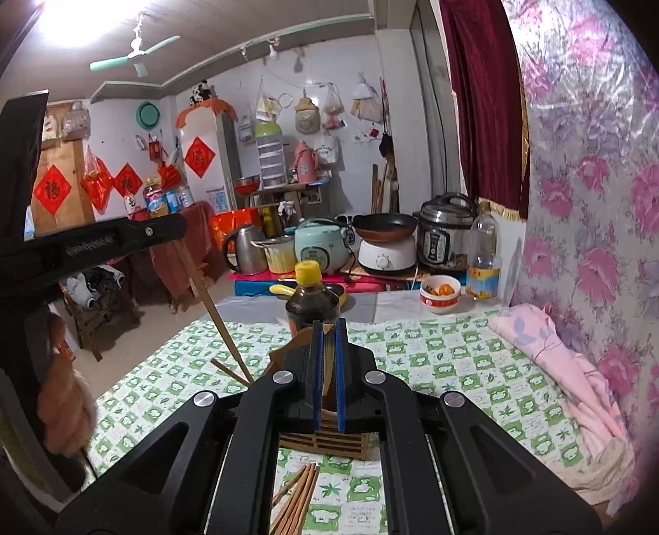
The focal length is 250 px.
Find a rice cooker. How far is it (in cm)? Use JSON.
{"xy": [321, 240], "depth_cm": 94.8}
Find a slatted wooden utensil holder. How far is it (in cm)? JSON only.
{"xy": [325, 441], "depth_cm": 28.4}
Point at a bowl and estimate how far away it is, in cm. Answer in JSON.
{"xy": [438, 303], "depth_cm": 61.8}
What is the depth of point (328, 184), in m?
2.37
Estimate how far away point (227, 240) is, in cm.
108.5
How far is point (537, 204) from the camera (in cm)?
43.1
